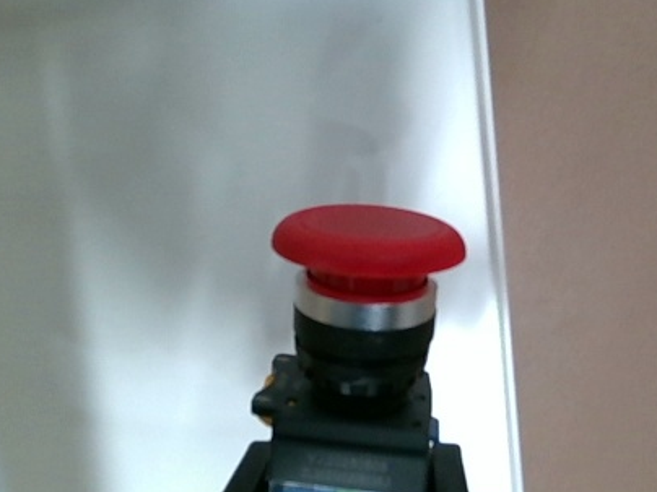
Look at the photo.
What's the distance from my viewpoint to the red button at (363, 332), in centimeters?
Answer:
12.0 cm.
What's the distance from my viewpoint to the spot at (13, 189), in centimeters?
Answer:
20.9 cm.
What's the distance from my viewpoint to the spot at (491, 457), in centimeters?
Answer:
20.8 cm.
